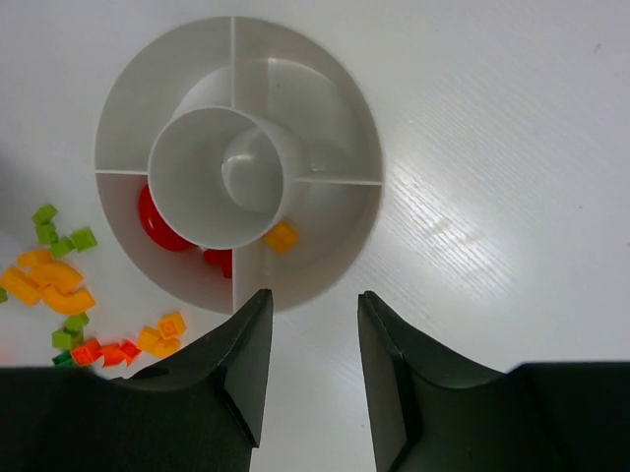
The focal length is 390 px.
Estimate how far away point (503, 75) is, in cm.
25.4
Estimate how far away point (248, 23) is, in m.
0.179
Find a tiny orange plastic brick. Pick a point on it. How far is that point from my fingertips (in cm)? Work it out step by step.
Where the fingertips would meet: pixel (314, 297), depth ≈ 14.9 cm
Tiny orange plastic brick: pixel (73, 304), depth ≈ 31.1 cm
Ahead = object depth − fingertip depth = 31.1 − 14.9 = 16.2 cm
Right of the fingertips ≈ -19.9 cm
Down from the fingertips ≈ 3.0 cm
Total distance = √(ahead² + right² + down²) = √(16.2² + (-19.9)² + 3.0²) = 25.8 cm
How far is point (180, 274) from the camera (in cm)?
22.8
